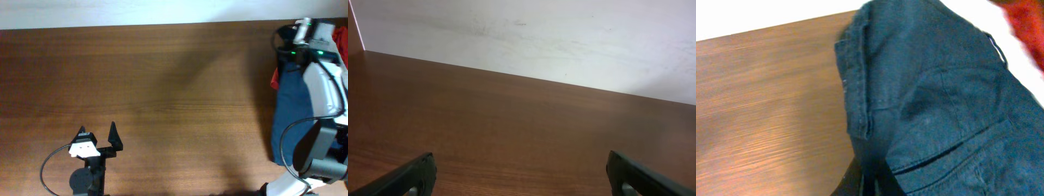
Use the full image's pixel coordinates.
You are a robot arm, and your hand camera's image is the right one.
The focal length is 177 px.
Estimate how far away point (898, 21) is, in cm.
31.1
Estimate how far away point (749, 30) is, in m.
0.330
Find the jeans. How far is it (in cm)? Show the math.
Location: (934, 93)
Edge pixels: (844, 98), (1033, 98)
Size in pixels = 1033 - 844 = 189 px
True size ≈ 29.2 cm
Depth = focal length · true size / size in pixels = 177 · 29.2 / 189 = 27.3 cm
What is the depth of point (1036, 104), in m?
0.264
